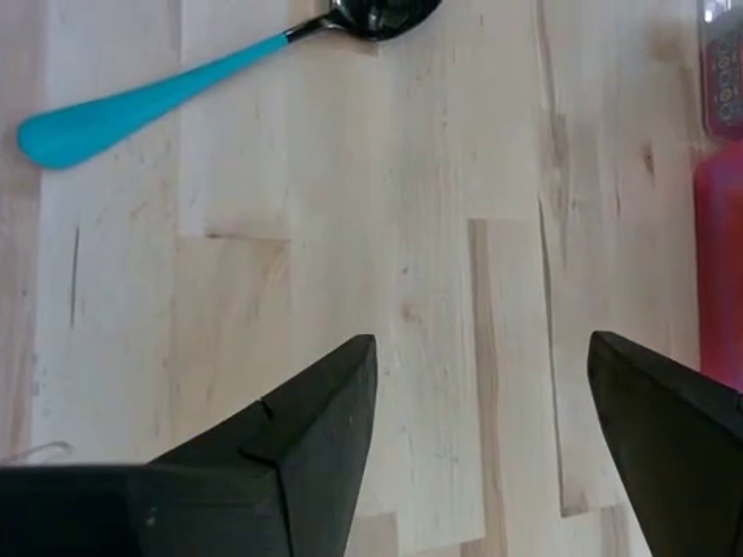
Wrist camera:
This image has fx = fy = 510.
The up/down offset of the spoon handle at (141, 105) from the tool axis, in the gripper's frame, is 50 millimeters up.
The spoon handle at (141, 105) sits 187 millimeters from the gripper's fingertips.
